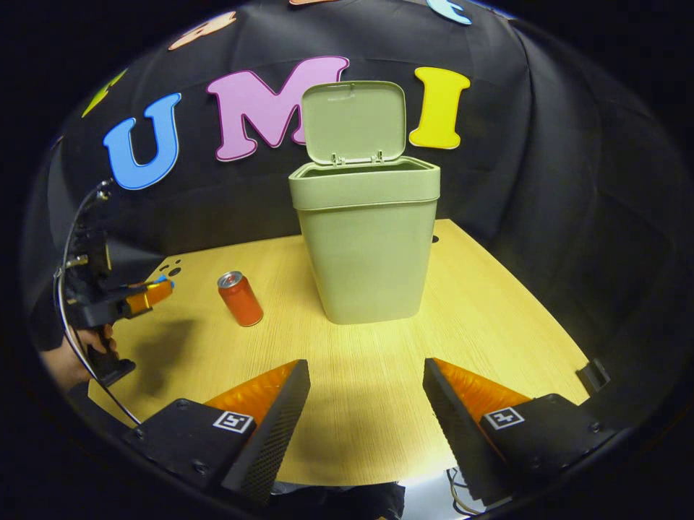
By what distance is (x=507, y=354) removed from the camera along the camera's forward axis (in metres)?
0.296

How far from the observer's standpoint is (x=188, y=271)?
2.135 ft

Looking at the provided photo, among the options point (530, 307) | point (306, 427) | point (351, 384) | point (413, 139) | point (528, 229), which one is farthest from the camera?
point (528, 229)

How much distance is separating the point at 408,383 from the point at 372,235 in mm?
251

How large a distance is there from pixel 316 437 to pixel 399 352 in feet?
0.674

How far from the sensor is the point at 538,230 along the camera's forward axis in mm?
567

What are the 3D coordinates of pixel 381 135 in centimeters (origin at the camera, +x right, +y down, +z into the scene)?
(6.1, -26.9, 38.0)

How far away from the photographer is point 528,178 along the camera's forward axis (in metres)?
0.536

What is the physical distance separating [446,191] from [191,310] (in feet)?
2.664

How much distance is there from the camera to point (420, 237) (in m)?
0.309

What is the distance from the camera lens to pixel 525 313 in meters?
0.360

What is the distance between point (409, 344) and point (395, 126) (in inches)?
17.67

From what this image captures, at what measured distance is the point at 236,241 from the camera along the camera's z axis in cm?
72.8

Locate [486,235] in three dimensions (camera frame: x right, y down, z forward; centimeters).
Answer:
(52.1, -11.1, 75.7)

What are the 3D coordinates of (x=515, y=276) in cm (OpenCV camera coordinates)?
(61.9, 6.7, 69.3)

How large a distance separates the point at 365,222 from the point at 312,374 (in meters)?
0.272

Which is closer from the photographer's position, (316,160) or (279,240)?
(316,160)

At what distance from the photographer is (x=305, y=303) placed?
47.6 centimetres

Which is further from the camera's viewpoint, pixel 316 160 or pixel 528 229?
pixel 528 229

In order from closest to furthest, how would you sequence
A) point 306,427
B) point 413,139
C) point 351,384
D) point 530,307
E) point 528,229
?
1. point 306,427
2. point 351,384
3. point 530,307
4. point 413,139
5. point 528,229

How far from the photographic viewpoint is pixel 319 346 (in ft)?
1.234

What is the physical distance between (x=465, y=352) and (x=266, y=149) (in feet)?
2.172

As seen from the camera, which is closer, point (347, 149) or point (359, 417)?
point (359, 417)
